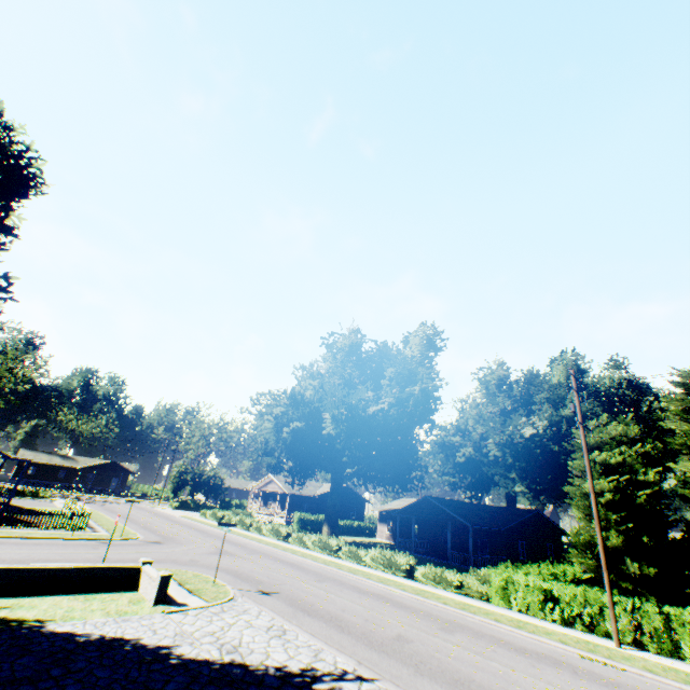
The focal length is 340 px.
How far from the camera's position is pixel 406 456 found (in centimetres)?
3266

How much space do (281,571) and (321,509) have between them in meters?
32.7

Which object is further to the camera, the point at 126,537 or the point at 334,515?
the point at 334,515

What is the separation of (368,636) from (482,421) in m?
42.7

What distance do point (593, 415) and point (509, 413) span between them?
1190 cm

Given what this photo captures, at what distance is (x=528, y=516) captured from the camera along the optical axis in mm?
36469

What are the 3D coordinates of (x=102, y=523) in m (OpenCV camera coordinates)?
(-20.76, 15.31, 29.59)

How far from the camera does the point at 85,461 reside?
253 feet

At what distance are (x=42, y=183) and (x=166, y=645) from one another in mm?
16582

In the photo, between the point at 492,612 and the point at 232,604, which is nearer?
the point at 232,604

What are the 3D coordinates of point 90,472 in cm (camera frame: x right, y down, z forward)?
(-5585, 2798, 7556)

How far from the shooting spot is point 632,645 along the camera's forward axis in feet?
48.4

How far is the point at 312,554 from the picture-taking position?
27.2 metres

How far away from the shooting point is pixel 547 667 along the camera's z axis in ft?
36.7

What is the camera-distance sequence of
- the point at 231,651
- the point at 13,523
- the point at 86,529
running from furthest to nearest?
1. the point at 86,529
2. the point at 13,523
3. the point at 231,651

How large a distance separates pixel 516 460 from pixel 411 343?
2379 cm

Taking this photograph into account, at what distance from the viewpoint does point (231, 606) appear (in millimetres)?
13031

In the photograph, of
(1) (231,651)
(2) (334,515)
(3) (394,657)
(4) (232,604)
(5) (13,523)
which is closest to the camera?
(1) (231,651)

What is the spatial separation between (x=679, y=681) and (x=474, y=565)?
21.4 meters

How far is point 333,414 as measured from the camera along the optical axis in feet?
99.0

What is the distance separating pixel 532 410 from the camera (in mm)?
48469

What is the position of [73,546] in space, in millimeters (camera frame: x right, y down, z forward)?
(-15768, 11693, 20062)

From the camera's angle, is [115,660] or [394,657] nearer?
[115,660]
